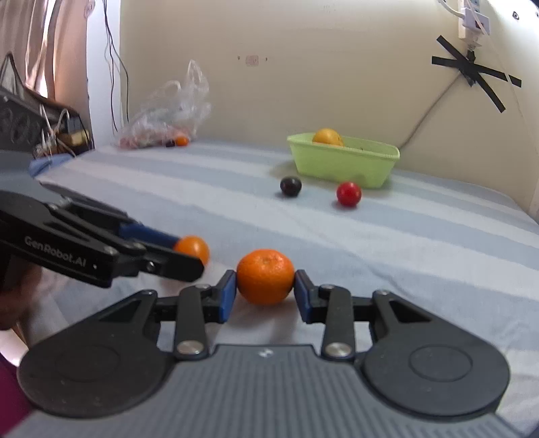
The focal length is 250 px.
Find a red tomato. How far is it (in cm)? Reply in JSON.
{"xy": [349, 192], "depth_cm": 27.2}
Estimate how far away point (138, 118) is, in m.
0.548
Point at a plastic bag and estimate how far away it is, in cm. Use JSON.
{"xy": [172, 113], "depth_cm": 59.1}
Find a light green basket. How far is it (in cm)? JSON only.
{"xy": [363, 161], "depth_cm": 31.5}
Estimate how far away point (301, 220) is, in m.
0.257
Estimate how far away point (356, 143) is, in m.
0.456
